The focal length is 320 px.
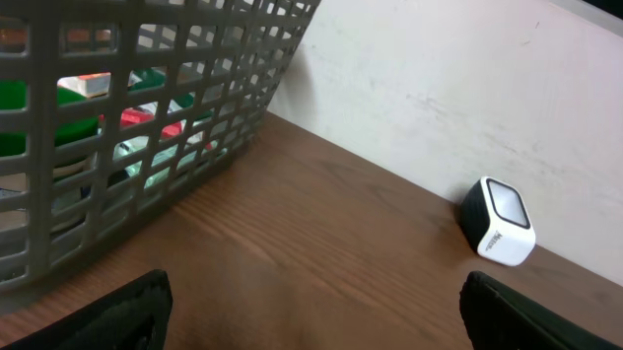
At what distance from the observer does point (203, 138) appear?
0.992ft

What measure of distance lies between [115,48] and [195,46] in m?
0.064

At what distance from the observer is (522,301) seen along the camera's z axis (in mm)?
73

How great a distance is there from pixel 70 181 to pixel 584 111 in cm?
66.7

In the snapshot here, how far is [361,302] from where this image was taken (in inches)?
12.84

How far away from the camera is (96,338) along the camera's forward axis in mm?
65

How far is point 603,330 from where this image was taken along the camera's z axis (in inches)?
18.16

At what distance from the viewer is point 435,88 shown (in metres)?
0.541

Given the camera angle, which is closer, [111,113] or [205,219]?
[111,113]

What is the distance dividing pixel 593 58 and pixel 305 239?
1.674 feet

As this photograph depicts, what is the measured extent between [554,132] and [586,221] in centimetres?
19.4

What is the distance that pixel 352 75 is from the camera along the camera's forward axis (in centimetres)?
56.1

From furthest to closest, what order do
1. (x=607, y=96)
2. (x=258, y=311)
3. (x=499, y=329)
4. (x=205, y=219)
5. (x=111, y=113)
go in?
1. (x=607, y=96)
2. (x=205, y=219)
3. (x=258, y=311)
4. (x=111, y=113)
5. (x=499, y=329)

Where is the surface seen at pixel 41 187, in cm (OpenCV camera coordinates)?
(-12.5, 0.6, 14.8)

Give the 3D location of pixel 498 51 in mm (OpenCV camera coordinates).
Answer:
(294, -194, 497)

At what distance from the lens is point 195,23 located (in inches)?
7.07

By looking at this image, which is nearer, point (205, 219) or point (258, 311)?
point (258, 311)

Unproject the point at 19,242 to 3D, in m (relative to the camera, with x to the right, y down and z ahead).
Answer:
(-0.160, 0.037, 0.175)

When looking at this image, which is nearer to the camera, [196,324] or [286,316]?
[196,324]

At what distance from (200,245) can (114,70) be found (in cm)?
19.9

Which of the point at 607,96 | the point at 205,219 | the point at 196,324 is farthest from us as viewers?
the point at 607,96

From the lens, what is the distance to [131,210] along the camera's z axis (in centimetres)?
25.0

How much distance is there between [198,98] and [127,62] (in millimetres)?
95
